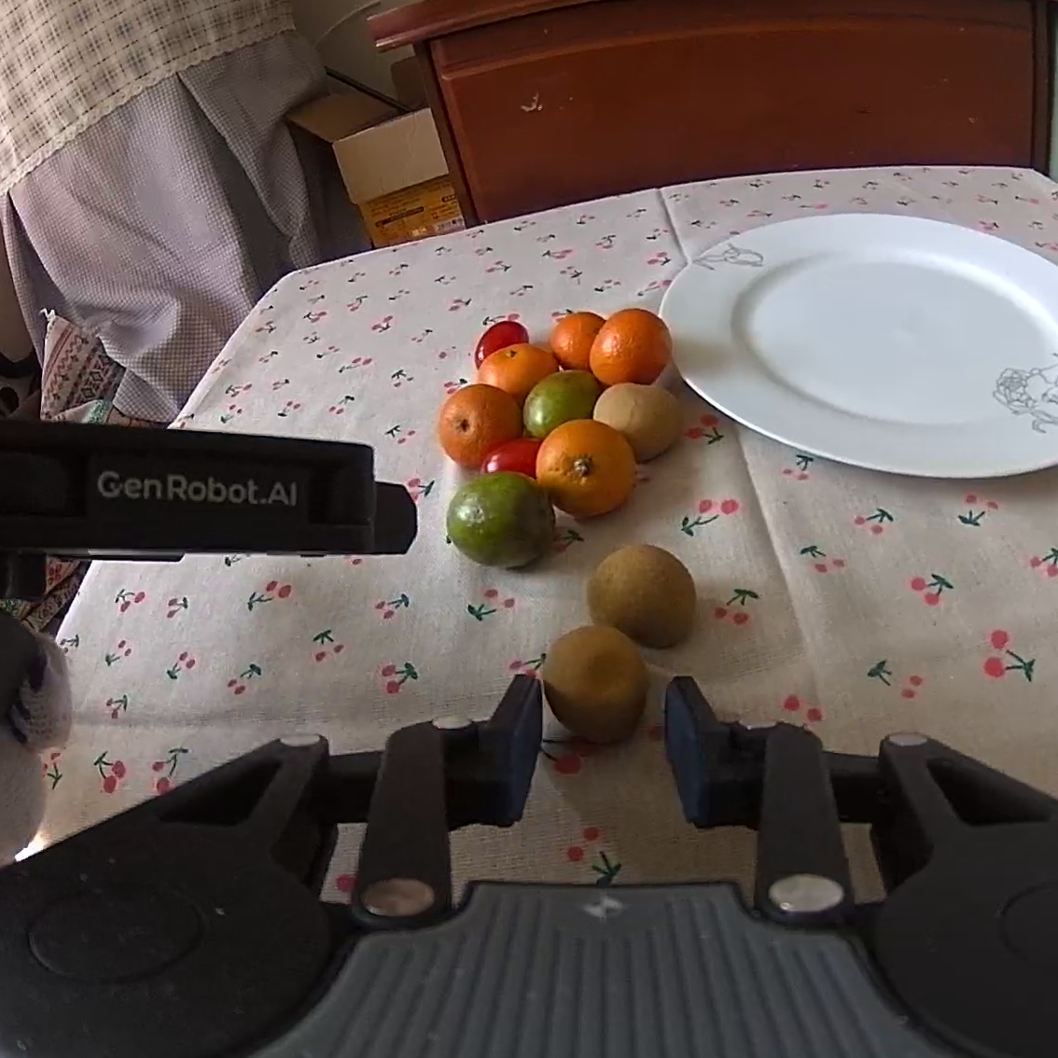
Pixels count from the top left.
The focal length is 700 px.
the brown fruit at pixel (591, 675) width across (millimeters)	25
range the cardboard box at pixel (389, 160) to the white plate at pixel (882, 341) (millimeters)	496
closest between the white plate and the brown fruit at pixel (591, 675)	brown fruit
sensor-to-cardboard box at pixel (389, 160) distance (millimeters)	550
